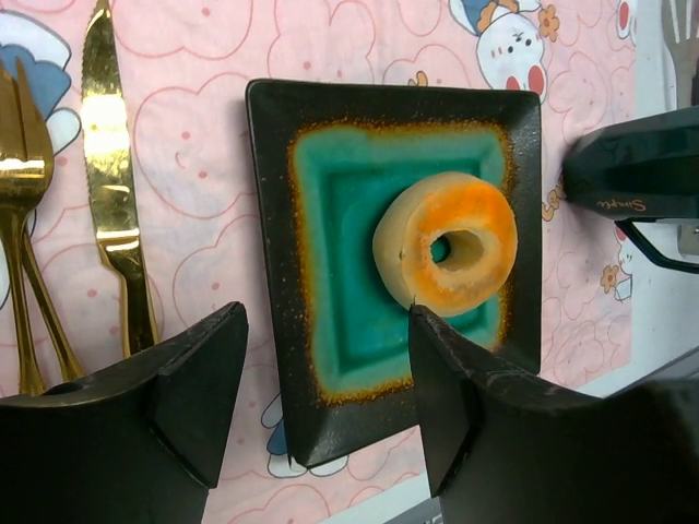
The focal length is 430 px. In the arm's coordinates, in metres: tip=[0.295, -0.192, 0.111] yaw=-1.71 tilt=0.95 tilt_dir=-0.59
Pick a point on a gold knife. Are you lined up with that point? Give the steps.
Gold knife: at (109, 186)
Spot straight below the gripper: (241, 286)
Error right in the picture ≈ -0.062 m
Error up in the picture ≈ 0.050 m
Picture right, in the arm's axes = (cos(yaw), sin(yaw)) = (cos(-1.71), sin(-1.71)) = (-0.139, -0.990)
Picture up, in the arm's axes = (-sin(yaw), cos(yaw)) = (0.990, -0.139)
Move = error right * picture right + error up * picture up = -0.062 * (-0.139, -0.990) + 0.050 * (0.990, -0.139) = (0.058, 0.054) m
New position = tip + move = (0.295, -0.192) + (0.058, 0.054) = (0.353, -0.138) m
Distance to move = sqrt(0.058^2 + 0.054^2) = 0.079 m
Lined up (within 0.02 m)? 0.079 >= 0.02, so no
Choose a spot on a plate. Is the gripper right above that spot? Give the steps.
Plate: at (272, 219)
Spot straight below the gripper: (241, 286)
Error right in the picture ≈ 0.009 m
Error up in the picture ≈ 0.036 m
Picture right, in the arm's axes = (cos(yaw), sin(yaw)) = (cos(-1.71), sin(-1.71)) = (-0.139, -0.990)
Picture up, in the arm's axes = (-sin(yaw), cos(yaw)) = (0.990, -0.139)
Move = error right * picture right + error up * picture up = 0.009 * (-0.139, -0.990) + 0.036 * (0.990, -0.139) = (0.034, -0.014) m
New position = tip + move = (0.295, -0.192) + (0.034, -0.014) = (0.329, -0.206) m
Distance to move = sqrt(0.034^2 + (-0.014)^2) = 0.037 m
Lined up (within 0.02 m)? 0.037 >= 0.02, so no
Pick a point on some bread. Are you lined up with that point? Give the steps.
Bread: at (448, 245)
Spot straight below the gripper: (241, 286)
Error right in the picture ≈ 0.127 m
Error up in the picture ≈ 0.022 m
Picture right, in the arm's axes = (cos(yaw), sin(yaw)) = (cos(-1.71), sin(-1.71)) = (-0.139, -0.990)
Picture up, in the arm's axes = (-sin(yaw), cos(yaw)) = (0.990, -0.139)
Move = error right * picture right + error up * picture up = 0.127 * (-0.139, -0.990) + 0.022 * (0.990, -0.139) = (0.004, -0.129) m
New position = tip + move = (0.295, -0.192) + (0.004, -0.129) = (0.299, -0.321) m
Distance to move = sqrt(0.004^2 + (-0.129)^2) = 0.129 m
Lined up (within 0.02 m)? 0.129 >= 0.02, so no
